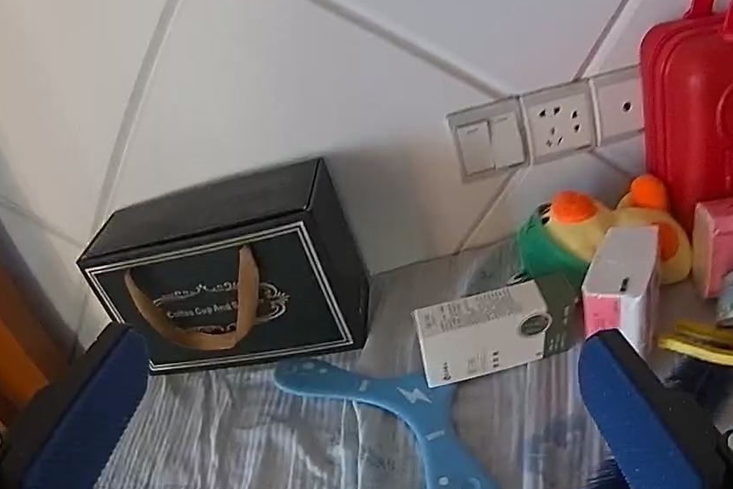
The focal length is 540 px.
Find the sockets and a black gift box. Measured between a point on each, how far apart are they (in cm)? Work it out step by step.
Sockets: pixel (545, 129), depth ~ 56.7 cm
Black gift box: pixel (230, 275), depth ~ 50.7 cm
Offset across the image ~ 36.3 cm
Depth offset = 56.7 - 50.7 = 6.0 cm
Total distance = sqrt(offset across the image**2 + depth offset**2) = sqrt(36.3**2 + 6.0**2) = 36.8 cm
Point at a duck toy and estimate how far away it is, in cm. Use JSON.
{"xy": [580, 223], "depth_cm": 47.8}
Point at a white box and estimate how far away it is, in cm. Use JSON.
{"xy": [483, 330], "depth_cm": 42.8}
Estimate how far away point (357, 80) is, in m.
0.55
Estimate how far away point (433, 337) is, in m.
0.43
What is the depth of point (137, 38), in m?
0.53
